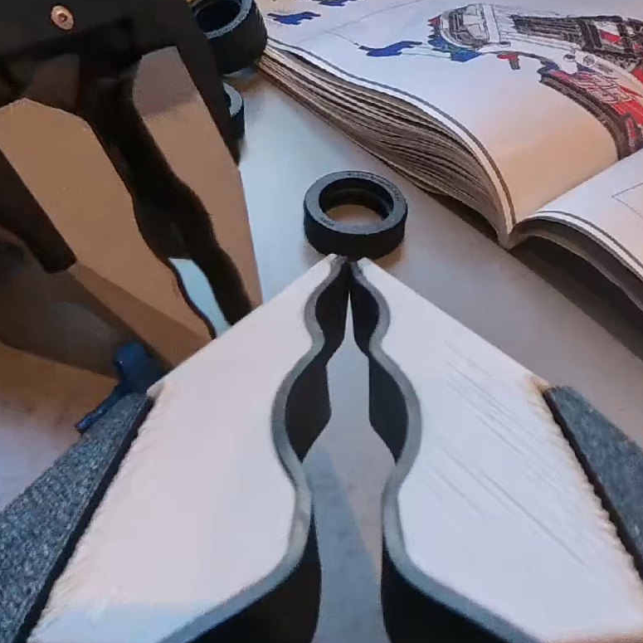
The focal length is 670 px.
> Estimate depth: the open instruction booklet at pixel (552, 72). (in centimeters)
Maybe 30.1 centimetres.
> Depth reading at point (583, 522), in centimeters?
The camera is 7.5 centimetres from point (583, 522).
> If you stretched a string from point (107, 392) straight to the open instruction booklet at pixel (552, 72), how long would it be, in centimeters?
Close to 23.5 centimetres.
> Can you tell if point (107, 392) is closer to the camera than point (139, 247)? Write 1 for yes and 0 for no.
0
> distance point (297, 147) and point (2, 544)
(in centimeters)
Looks like 27.0 centimetres.
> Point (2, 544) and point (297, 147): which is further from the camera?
point (297, 147)
